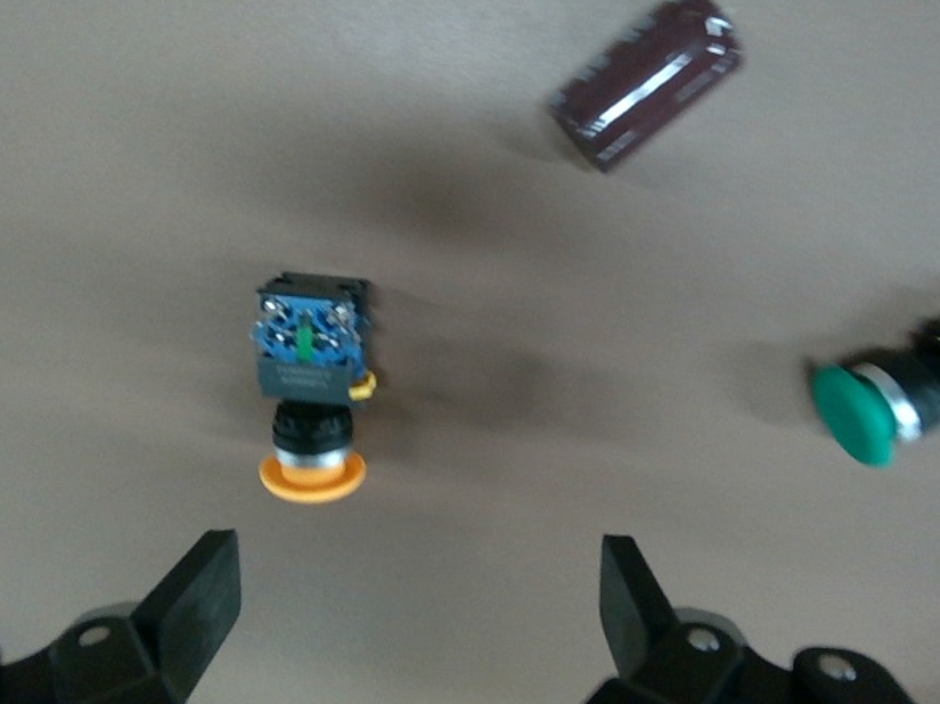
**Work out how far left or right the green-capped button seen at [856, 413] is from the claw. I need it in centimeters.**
right by 14.8 centimeters

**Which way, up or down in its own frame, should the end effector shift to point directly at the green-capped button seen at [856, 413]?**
up

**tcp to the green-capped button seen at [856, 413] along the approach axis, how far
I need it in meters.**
0.052 meters

